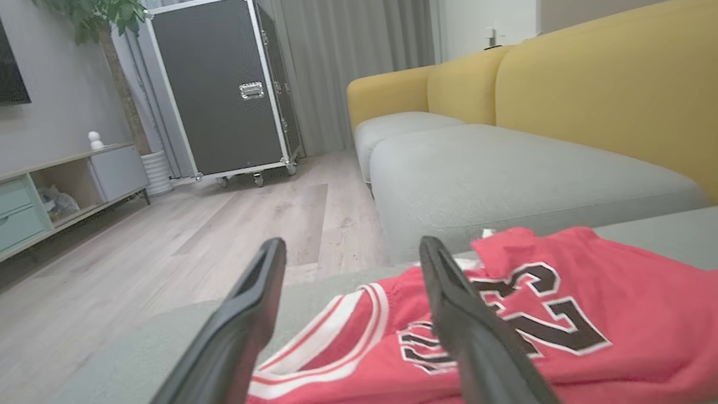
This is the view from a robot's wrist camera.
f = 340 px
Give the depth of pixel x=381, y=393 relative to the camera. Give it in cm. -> The estimated depth of pixel x=381, y=393 from the camera is 19.9 centimeters.
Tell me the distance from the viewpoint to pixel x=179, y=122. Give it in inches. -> The depth of pixel x=179, y=122 is 94.7 inches.
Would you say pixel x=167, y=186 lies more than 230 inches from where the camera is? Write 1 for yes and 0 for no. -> 0
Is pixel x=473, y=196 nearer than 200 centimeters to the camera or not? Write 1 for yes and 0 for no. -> 1
